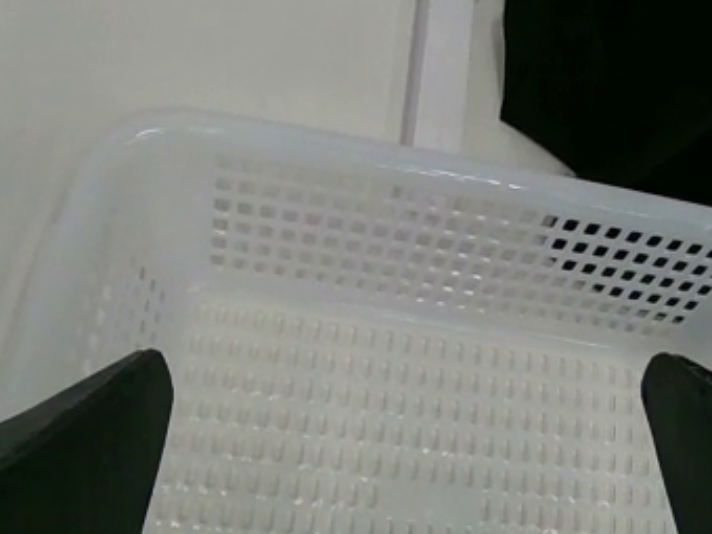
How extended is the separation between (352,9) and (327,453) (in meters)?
0.272

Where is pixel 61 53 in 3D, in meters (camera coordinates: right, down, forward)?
(-0.162, -0.118, 0.465)

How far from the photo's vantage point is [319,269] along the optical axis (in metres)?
0.405

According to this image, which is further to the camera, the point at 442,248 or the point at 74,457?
the point at 442,248

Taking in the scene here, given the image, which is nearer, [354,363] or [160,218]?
[160,218]

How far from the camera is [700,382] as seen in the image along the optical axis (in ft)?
0.399

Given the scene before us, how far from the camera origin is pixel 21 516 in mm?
97

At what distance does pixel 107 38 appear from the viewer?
473 mm

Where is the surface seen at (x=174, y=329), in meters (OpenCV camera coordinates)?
(-0.088, 0.031, 0.407)

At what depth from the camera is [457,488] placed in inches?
15.81

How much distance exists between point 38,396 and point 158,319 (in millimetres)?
99

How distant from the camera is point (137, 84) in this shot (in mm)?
465

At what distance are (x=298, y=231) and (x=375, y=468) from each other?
122mm

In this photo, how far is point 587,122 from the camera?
47.2 centimetres

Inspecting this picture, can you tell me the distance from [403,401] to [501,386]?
5.4 centimetres

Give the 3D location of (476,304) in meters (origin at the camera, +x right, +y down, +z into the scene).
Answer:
(0.063, 0.020, 0.421)

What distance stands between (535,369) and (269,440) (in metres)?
0.144

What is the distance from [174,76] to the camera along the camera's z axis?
0.470 metres

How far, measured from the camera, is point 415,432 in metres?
0.410

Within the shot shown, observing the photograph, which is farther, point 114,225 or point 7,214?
point 7,214

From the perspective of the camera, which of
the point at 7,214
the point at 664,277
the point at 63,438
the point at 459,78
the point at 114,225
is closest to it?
the point at 63,438

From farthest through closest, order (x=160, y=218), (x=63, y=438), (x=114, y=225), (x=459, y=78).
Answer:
(x=459, y=78) → (x=160, y=218) → (x=114, y=225) → (x=63, y=438)

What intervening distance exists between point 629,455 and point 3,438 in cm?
37.7
